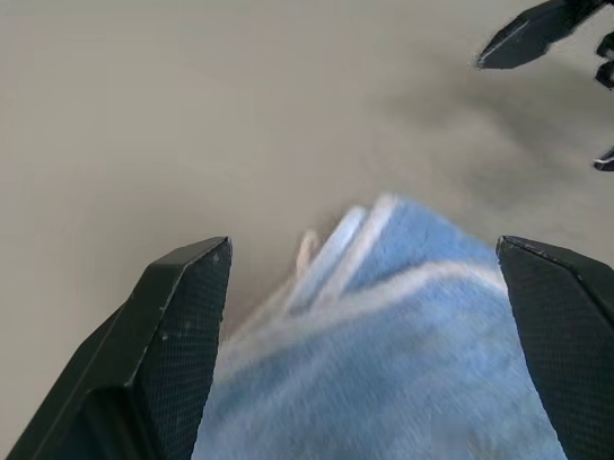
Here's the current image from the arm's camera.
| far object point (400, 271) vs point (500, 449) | point (400, 271) |
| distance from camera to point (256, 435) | 15 cm |
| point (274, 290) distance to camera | 21 cm |
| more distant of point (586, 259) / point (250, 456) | point (250, 456) |
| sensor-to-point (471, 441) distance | 15 cm |
